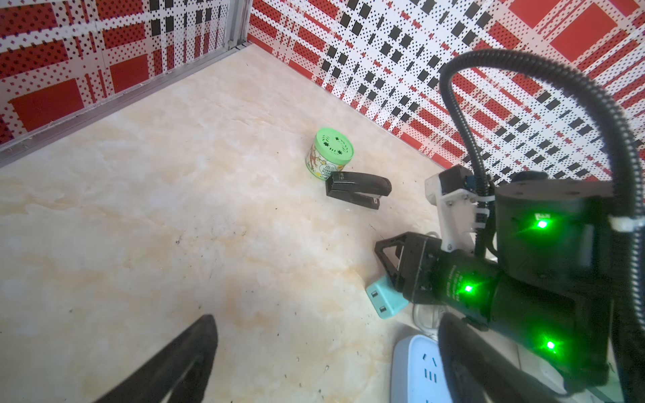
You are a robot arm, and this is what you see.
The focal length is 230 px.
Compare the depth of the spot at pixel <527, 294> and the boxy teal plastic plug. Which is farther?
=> Farther: the boxy teal plastic plug
